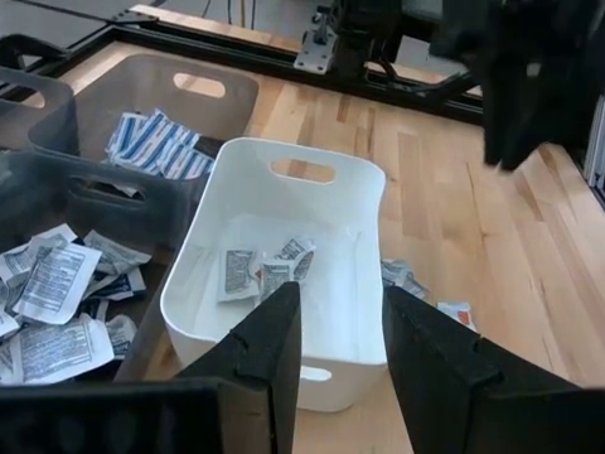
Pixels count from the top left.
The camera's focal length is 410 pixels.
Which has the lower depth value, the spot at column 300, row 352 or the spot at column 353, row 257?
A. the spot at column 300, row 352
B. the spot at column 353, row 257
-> A. the spot at column 300, row 352
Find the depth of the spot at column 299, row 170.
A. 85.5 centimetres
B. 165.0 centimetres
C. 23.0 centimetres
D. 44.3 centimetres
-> D. 44.3 centimetres
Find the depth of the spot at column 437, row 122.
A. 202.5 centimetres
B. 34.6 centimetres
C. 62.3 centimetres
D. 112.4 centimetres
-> C. 62.3 centimetres
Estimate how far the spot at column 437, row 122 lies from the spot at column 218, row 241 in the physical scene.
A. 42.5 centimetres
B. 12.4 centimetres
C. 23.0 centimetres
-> A. 42.5 centimetres
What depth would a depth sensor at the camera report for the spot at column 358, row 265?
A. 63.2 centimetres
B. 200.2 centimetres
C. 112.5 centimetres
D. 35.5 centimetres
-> D. 35.5 centimetres
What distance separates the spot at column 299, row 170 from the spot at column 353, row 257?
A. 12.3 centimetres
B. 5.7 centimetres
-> A. 12.3 centimetres
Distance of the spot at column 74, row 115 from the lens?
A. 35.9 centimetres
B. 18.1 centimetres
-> A. 35.9 centimetres
